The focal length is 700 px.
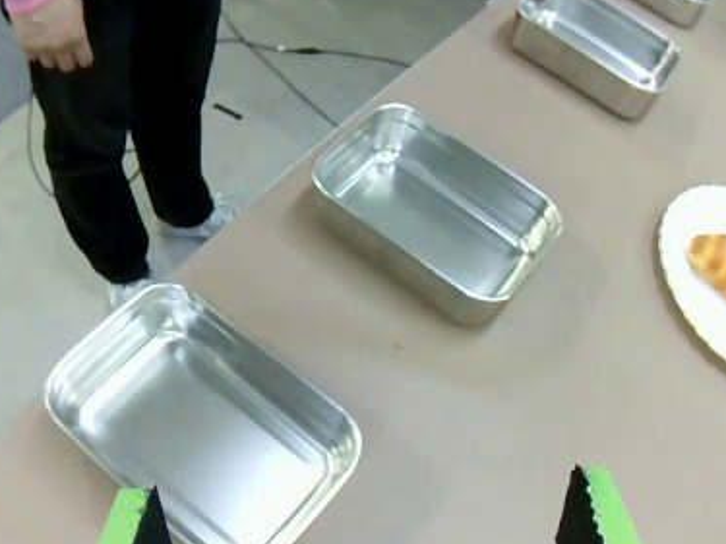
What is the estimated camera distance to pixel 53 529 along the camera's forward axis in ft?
1.333

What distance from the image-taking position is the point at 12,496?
412mm

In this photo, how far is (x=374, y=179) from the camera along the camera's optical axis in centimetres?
61.1

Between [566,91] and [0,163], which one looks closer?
[566,91]

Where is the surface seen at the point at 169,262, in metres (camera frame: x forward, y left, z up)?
(1.529, 0.431, 0.024)

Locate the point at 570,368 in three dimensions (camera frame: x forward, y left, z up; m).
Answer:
(0.544, -0.167, -0.076)

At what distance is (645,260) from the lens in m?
0.621

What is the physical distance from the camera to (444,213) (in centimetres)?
60.4

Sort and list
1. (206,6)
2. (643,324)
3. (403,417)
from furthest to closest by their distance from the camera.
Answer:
(206,6), (643,324), (403,417)

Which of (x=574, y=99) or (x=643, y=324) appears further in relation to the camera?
(x=574, y=99)

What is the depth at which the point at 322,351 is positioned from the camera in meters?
0.516

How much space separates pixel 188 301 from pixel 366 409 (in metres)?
0.148

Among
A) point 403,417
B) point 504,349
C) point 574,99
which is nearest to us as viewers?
point 403,417

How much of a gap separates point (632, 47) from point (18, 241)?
1392mm

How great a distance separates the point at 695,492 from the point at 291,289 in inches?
14.33

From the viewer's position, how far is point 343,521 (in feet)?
1.477

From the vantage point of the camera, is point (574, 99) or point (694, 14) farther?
point (694, 14)

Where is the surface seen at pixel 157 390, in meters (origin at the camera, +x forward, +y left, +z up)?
(0.475, 0.144, -0.083)

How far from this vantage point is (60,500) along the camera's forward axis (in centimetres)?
41.8

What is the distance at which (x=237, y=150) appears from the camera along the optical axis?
1.779 m

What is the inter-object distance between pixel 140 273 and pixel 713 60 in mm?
1158

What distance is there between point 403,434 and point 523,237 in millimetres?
206

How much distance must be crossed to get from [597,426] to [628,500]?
0.207ft
